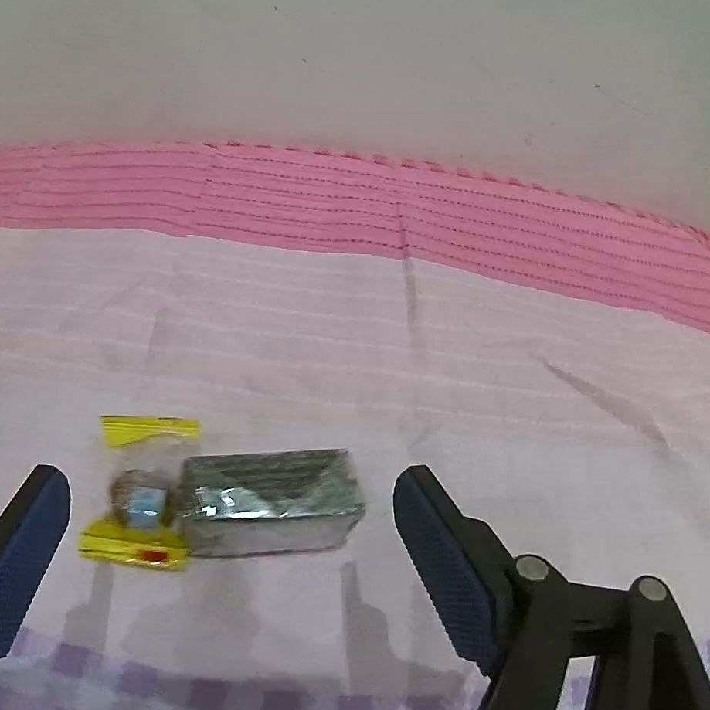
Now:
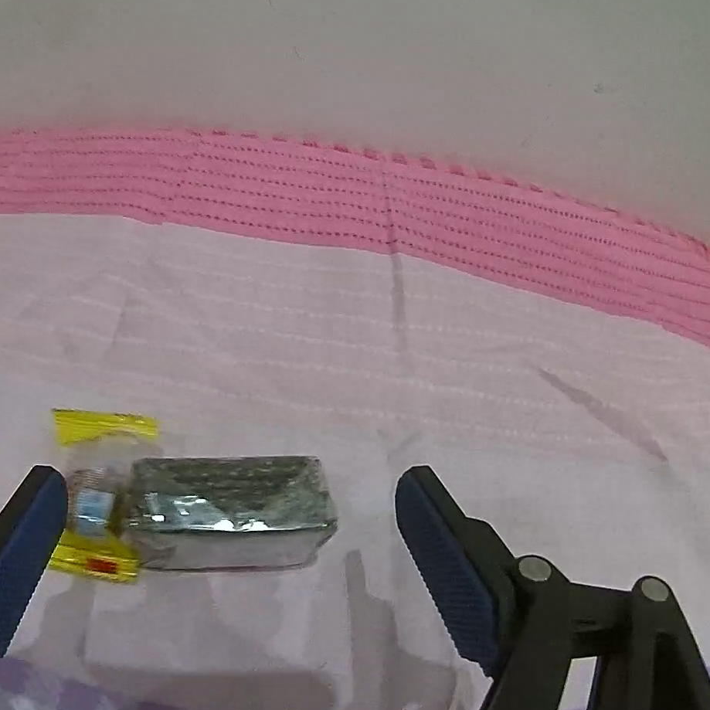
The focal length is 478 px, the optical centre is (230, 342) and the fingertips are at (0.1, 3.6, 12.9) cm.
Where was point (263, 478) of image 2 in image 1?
[299, 469]
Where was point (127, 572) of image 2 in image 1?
[177, 561]
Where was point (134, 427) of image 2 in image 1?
[177, 429]
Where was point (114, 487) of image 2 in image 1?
[164, 484]
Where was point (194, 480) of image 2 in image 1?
[238, 474]
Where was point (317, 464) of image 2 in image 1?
[346, 456]
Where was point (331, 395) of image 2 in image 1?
[355, 392]
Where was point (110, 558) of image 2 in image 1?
[160, 548]
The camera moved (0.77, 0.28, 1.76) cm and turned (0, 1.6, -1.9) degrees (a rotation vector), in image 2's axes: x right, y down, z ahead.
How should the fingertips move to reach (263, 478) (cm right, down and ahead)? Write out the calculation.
Match in image 1: (299, 469)
Lens distortion: too large to triangulate
Depth ≈ 13.8 cm
Right of the camera = (x − centre x) × depth / focal length = (263 − 230) × 13.8 / 478 = 1.0 cm
Down from the camera = (y − centre y) × depth / focal length = (478 − 342) × 13.8 / 478 = 3.9 cm
Offset = (right, down, depth) − fingertips = (1.0, 3.9, 13.8) − (0.1, 3.6, 12.9) = (0.9, 0.3, 0.9) cm
Between the fingers? maybe
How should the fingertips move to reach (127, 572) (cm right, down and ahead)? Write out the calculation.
Match in image 1: (177, 561)
Lens distortion: too large to triangulate
Depth ≈ 14.1 cm
Right of the camera ≈ -3.4 cm
Down from the camera ≈ 7.5 cm
Offset = (right, down, depth) − fingertips = (-3.4, 7.5, 14.1) − (0.1, 3.6, 12.9) = (-3.5, 3.9, 1.2) cm
Between the fingers? no
